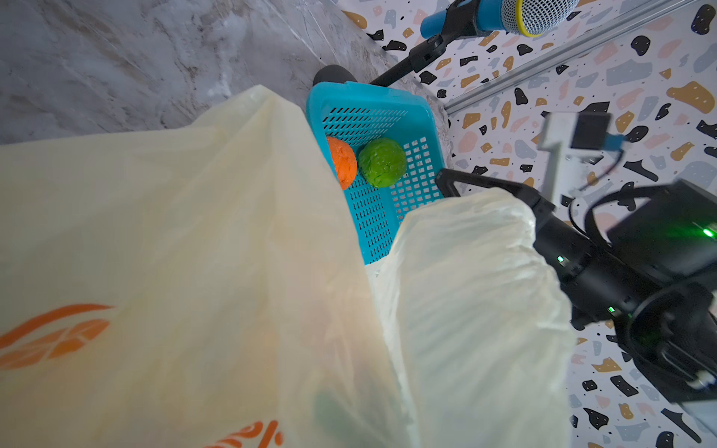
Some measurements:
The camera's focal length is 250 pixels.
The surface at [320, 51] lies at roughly 37.2 cm from the camera.
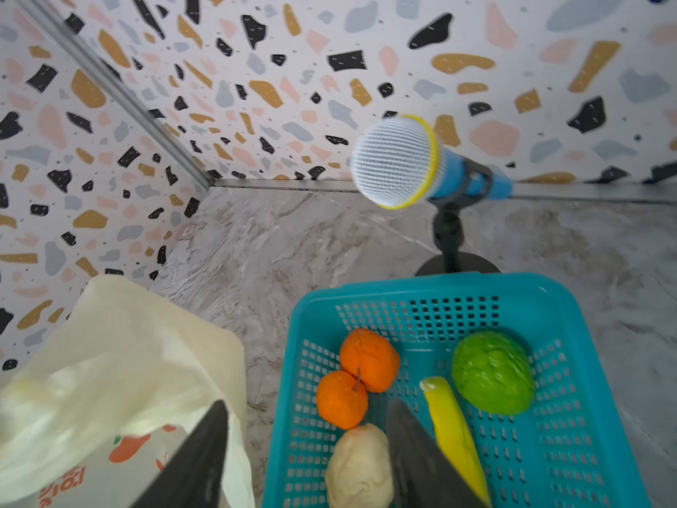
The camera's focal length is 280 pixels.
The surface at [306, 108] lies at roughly 47.0 cm from the camera.
